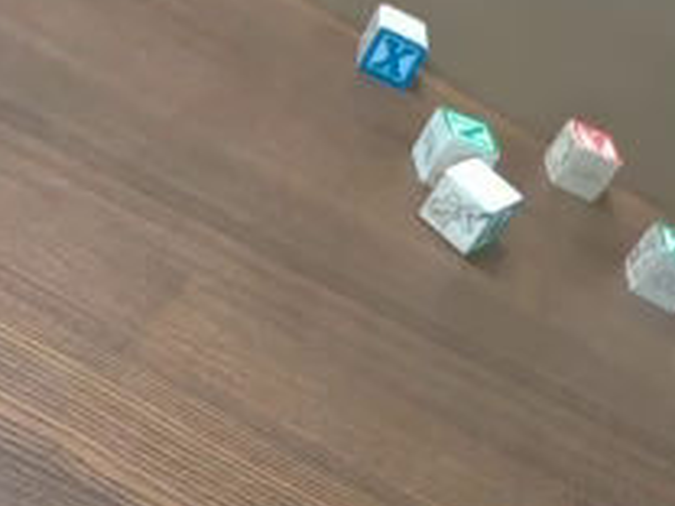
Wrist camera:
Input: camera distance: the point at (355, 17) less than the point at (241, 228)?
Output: no
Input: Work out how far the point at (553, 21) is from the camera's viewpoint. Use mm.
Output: 593 millimeters
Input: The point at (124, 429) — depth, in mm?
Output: 322 millimeters
